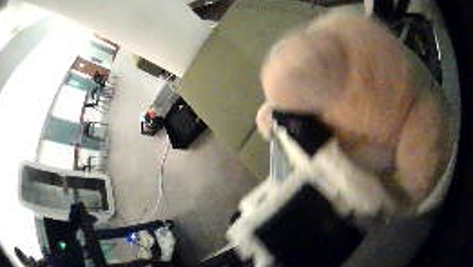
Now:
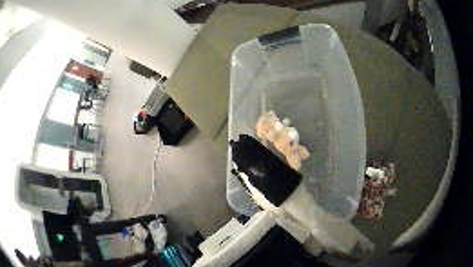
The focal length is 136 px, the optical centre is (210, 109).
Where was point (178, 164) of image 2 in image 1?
[188, 168]
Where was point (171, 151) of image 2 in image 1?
[180, 154]
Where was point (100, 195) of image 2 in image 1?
[105, 195]
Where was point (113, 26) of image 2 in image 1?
[120, 19]
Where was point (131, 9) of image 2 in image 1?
[140, 2]
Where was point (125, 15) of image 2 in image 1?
[134, 8]
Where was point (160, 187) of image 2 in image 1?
[168, 192]
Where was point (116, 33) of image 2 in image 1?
[126, 29]
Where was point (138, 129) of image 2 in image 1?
[146, 130]
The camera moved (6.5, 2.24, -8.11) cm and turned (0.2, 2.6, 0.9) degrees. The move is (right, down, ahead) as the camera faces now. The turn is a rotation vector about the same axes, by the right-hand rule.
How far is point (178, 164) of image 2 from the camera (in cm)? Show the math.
Match in image 1: (188, 168)
Lens distortion: small
Without the rotation = (188, 168) rotated by (-0.2, -2.6, -0.9) degrees = (183, 169)
Parallax in x = 183 - 178 = 5 px, too small to triangulate
Depth by eye ≈ 130.6 cm
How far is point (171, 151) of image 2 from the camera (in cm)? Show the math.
Match in image 1: (180, 154)
Lens distortion: small
Without the rotation = (180, 154) rotated by (-0.2, -2.6, -0.9) degrees = (174, 156)
Parallax in y = 156 - 151 = 5 px, too small to triangulate
Depth by eye ≈ 141.4 cm
